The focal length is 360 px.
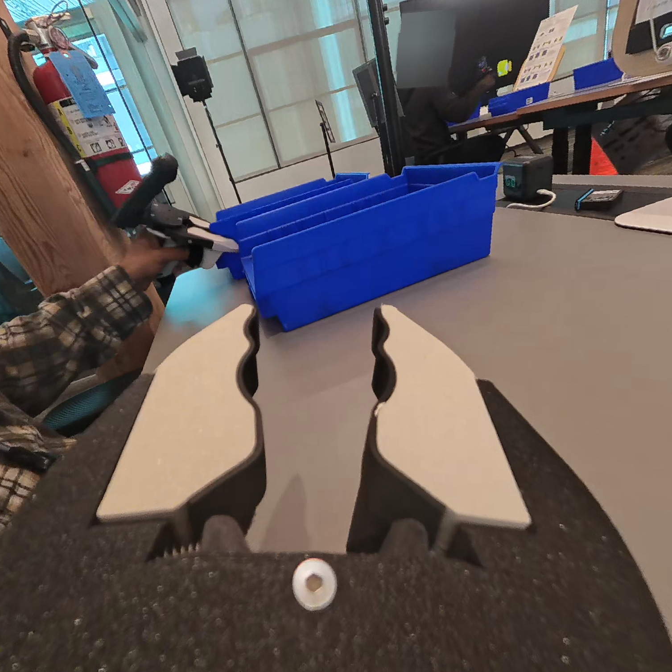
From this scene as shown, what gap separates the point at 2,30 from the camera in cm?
61.9

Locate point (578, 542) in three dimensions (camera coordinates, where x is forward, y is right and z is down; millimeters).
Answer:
(61, 39, 34)

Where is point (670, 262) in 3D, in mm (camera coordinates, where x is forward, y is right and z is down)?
(331, 290, -63)

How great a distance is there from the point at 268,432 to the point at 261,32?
564.3cm

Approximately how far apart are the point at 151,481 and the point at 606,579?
0.076m

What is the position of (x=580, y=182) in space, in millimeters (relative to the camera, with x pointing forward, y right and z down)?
(617, 399, -252)

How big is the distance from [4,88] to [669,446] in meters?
0.982

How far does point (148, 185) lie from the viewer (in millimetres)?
481

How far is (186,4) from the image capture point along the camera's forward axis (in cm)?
404.5

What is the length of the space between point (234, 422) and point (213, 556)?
29 millimetres

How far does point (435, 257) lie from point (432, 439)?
0.368 m

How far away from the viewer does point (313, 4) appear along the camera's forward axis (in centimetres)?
440.9

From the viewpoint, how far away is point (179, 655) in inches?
1.63

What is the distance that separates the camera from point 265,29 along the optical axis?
14.310 ft

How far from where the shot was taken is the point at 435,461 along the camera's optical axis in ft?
0.237

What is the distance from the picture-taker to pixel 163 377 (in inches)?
3.47

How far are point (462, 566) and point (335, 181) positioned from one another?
0.772 metres

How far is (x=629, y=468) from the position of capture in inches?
7.05
